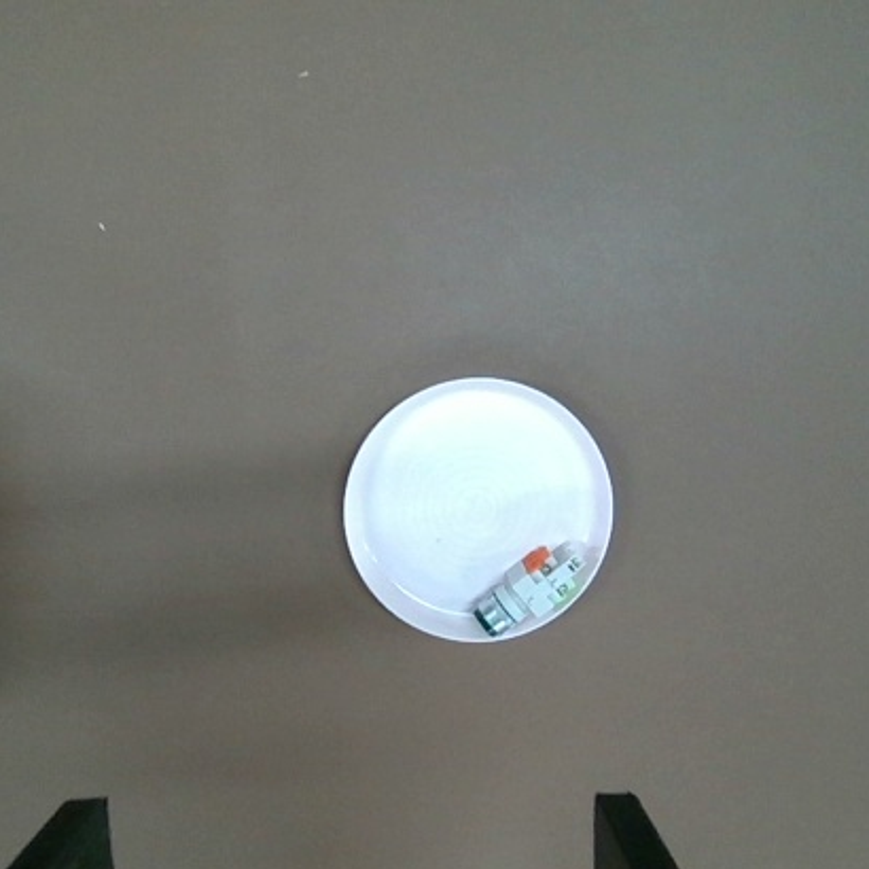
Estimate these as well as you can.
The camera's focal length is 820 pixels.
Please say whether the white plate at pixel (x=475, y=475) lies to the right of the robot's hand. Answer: yes
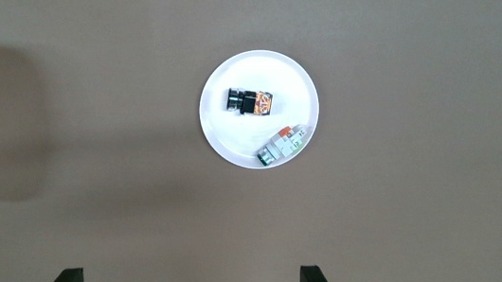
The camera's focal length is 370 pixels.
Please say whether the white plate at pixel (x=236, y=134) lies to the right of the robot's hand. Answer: yes
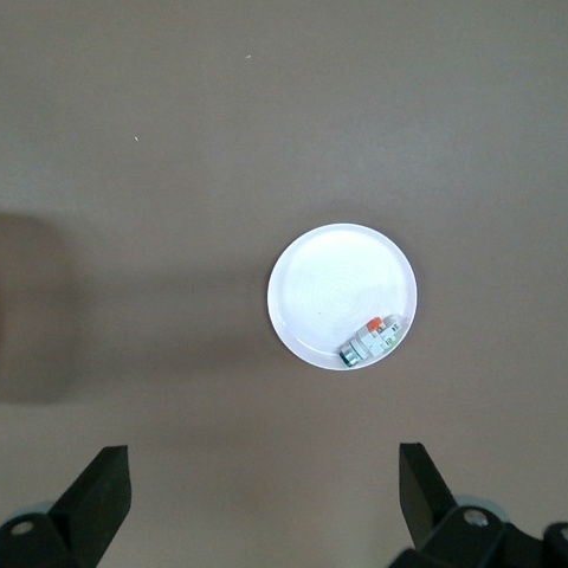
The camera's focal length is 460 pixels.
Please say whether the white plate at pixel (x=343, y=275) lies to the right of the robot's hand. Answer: yes
